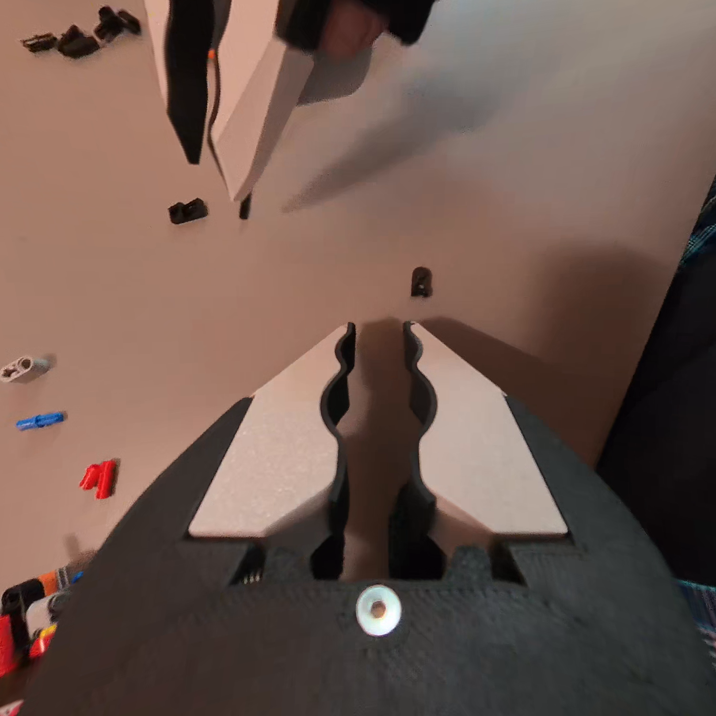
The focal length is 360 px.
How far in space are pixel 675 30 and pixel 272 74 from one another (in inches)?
8.83

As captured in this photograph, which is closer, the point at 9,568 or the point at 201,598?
the point at 201,598

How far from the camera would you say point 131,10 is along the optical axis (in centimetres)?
20.8

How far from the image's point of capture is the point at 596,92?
0.18 m

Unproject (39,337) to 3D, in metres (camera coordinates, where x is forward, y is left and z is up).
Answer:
(0.178, 0.146, 0.009)

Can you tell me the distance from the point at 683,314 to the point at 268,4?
19.5 centimetres

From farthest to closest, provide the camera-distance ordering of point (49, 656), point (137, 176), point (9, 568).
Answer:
1. point (137, 176)
2. point (9, 568)
3. point (49, 656)

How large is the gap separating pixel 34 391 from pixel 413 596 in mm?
198

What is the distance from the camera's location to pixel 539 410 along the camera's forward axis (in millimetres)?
152

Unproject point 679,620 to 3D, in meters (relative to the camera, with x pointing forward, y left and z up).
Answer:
(0.048, -0.047, -0.038)

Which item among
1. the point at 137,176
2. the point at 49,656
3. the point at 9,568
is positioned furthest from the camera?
the point at 137,176

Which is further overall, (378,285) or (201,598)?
(378,285)

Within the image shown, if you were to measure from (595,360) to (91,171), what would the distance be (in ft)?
0.86

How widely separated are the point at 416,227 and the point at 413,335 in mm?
76

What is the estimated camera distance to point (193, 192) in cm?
18.5

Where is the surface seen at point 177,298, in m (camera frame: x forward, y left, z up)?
(0.176, 0.084, 0.027)

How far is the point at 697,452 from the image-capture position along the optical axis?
0.12 meters

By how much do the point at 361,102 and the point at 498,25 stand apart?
0.09 metres

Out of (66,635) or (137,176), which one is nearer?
(66,635)

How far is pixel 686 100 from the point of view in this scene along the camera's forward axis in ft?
0.56

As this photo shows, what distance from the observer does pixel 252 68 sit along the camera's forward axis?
0.11 metres

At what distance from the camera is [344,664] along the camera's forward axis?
0.04 meters

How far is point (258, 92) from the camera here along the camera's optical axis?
0.372 ft
